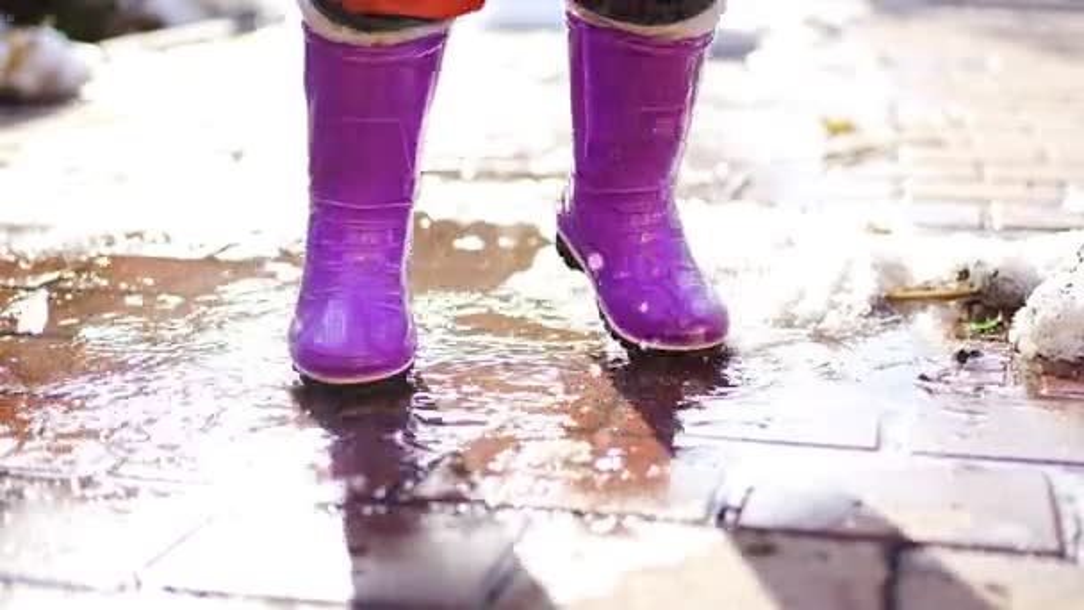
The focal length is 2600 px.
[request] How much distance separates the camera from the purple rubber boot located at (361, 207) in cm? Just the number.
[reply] 161
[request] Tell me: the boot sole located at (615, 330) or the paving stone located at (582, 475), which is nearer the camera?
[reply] paving stone
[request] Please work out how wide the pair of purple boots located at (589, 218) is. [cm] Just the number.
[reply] 23
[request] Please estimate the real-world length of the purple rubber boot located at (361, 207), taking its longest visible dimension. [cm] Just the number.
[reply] 21
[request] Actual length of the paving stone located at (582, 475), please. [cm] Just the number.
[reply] 17
